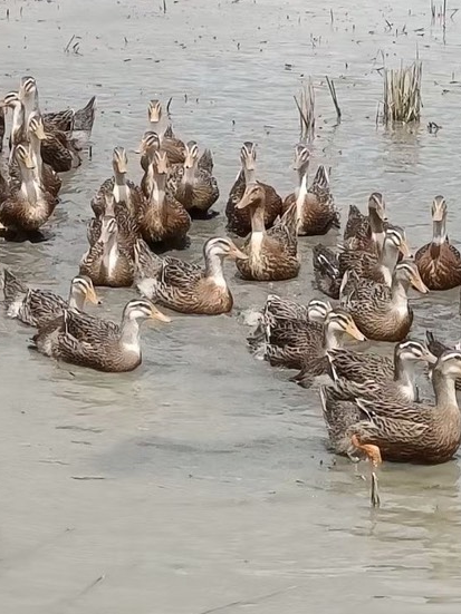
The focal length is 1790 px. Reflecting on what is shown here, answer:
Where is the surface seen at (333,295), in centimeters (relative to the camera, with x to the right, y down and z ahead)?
(54, -6, 943)

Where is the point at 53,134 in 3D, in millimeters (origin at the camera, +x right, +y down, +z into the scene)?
(-1102, -1074, 11067)

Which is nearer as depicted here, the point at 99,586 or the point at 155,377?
the point at 99,586

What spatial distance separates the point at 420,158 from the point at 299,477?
4.54 metres

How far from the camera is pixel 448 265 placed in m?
9.18

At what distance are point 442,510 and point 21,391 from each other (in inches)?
84.3

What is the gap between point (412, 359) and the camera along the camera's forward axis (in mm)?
7870

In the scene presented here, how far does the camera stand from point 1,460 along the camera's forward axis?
7.14 meters

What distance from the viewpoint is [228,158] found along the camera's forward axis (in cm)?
1128

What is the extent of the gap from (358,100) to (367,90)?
0.24m

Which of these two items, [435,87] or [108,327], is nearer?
[108,327]

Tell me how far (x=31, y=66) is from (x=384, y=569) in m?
7.84

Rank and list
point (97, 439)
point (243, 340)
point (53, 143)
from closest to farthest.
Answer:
point (97, 439) → point (243, 340) → point (53, 143)

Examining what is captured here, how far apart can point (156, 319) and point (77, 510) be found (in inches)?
81.4

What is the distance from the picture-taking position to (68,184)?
11048 mm

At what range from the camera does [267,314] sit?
8.62 meters

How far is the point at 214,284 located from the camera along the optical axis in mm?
9101

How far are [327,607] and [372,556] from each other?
19.8 inches

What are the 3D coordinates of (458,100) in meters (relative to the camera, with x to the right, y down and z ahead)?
(1.56, -1.42, 12.29)

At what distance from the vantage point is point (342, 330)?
27.5 feet

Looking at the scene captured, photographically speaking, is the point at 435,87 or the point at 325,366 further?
the point at 435,87

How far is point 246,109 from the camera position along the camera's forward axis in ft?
40.0

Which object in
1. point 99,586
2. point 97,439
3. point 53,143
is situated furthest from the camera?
point 53,143
